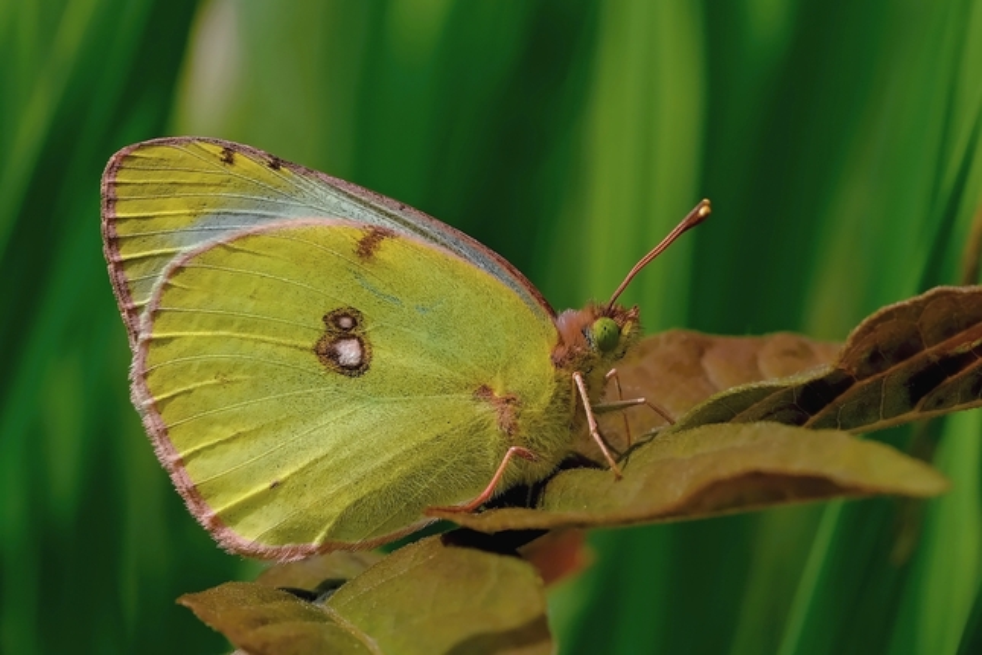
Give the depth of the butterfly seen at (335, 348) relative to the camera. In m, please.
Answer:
Around 0.07 m
